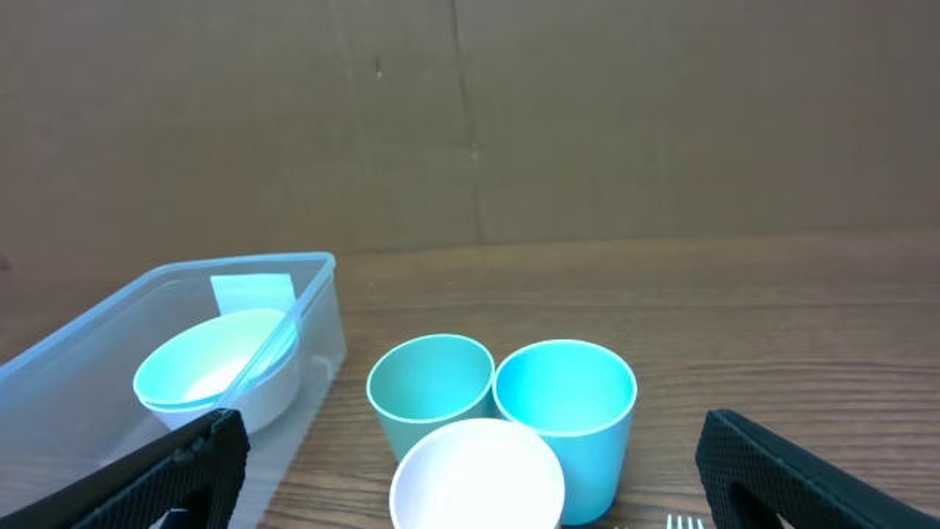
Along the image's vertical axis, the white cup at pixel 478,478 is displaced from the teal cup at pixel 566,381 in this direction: down.
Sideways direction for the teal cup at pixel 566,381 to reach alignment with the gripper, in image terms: left.
